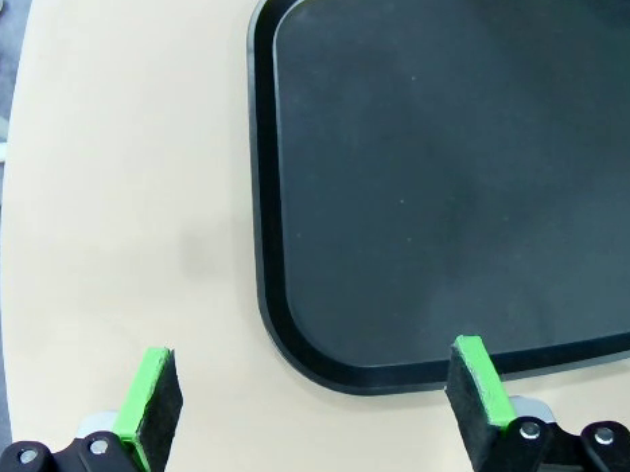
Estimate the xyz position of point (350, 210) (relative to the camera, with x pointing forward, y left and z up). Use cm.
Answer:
(27.2, -2.0, 1.4)

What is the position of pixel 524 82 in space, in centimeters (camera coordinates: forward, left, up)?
(27.7, -13.2, 9.6)

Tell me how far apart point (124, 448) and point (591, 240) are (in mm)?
273

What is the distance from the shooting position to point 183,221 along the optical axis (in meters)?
0.280

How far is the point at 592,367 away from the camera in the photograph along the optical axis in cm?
25.5

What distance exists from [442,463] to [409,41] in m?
0.255

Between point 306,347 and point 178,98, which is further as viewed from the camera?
point 178,98

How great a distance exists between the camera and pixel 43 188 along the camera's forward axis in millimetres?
287

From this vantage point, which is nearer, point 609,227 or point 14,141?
point 609,227

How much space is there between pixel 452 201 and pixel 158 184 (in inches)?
6.87

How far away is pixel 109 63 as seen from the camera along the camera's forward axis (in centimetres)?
29.6

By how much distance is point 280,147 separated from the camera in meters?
0.279

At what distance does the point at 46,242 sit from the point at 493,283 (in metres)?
0.275

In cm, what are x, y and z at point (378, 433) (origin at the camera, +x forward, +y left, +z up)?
(25.8, -3.6, -11.2)

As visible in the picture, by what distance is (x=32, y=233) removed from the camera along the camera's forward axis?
0.929ft

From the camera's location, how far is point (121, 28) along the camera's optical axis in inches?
11.79

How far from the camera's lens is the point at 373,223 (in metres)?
0.270

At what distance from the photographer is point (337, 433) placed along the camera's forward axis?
0.851 feet

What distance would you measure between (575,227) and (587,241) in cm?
1.2

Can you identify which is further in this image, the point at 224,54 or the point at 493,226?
the point at 224,54

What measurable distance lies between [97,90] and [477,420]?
298 mm
